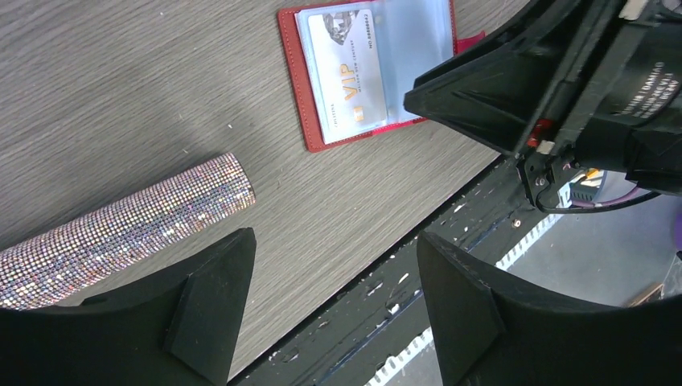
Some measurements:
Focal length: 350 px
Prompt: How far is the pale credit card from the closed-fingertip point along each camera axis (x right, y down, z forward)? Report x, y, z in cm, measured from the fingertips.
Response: (0.4, -14.1, 11.0)

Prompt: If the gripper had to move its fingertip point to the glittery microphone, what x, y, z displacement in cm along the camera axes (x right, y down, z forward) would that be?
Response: (-14.8, 1.8, 3.6)

